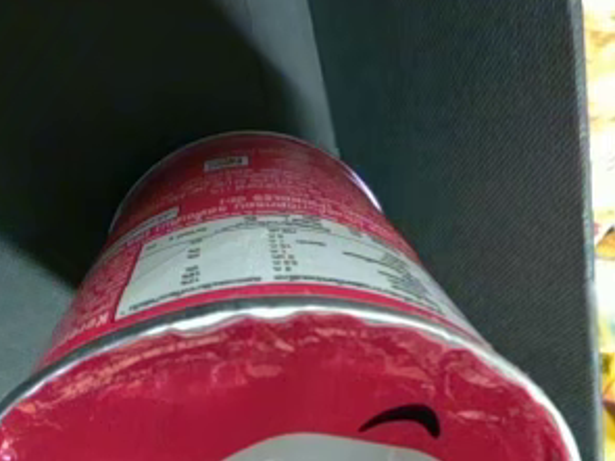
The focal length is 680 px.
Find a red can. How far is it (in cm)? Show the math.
Position in the image: (274, 457)
Endpoints: (28, 381), (530, 381)
Size in pixels = 530 - 28 = 502 px
True size ≈ 4.6 cm
Distance = focal length · true size / size in pixels = 680 · 4.6 / 502 = 6.2 cm
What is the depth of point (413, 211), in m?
0.17
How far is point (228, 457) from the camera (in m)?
0.06
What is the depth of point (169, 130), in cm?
16.6
